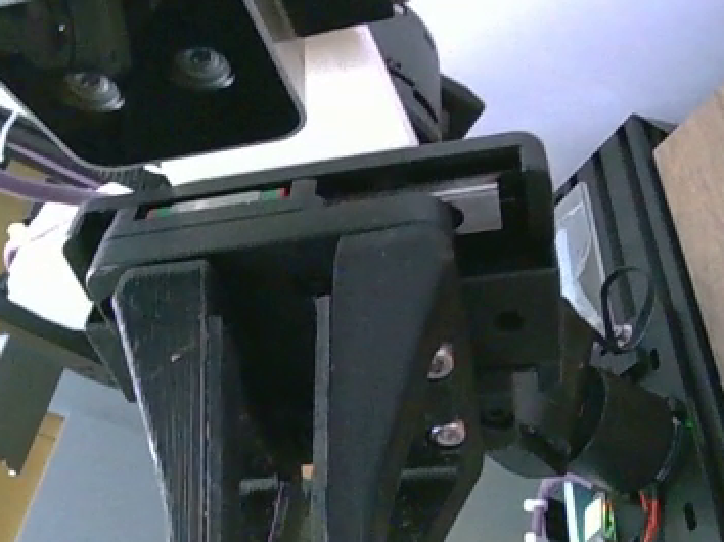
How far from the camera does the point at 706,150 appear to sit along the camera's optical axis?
0.56 meters

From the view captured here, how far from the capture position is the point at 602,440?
426 millimetres

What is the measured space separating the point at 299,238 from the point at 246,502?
52 millimetres

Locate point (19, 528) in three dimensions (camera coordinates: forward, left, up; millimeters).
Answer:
(2413, 1077, -809)

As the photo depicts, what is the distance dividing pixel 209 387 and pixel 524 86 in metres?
0.58

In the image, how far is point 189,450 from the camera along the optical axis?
12.9cm

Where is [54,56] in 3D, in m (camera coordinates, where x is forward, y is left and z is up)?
(0.120, 0.046, 0.032)

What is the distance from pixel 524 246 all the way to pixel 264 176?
5.5cm

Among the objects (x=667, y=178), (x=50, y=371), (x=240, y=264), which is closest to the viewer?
(x=240, y=264)

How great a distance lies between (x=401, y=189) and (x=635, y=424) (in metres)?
0.32

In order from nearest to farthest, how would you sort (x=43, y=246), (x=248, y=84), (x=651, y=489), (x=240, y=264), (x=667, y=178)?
(x=248, y=84) → (x=240, y=264) → (x=43, y=246) → (x=651, y=489) → (x=667, y=178)

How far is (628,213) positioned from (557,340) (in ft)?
1.49

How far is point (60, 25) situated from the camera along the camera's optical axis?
0.378 feet

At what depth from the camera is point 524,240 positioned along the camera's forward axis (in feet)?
0.53

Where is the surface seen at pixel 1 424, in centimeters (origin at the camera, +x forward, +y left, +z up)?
(84.8, 39.5, -16.8)

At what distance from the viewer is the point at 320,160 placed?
0.18 meters

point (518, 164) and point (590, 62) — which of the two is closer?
point (518, 164)

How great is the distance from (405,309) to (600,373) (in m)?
0.33

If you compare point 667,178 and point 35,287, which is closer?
point 35,287

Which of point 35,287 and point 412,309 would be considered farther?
point 35,287

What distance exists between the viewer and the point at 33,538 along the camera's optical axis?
8.095 ft

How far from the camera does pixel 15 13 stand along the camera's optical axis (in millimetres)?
112

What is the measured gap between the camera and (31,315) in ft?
1.47
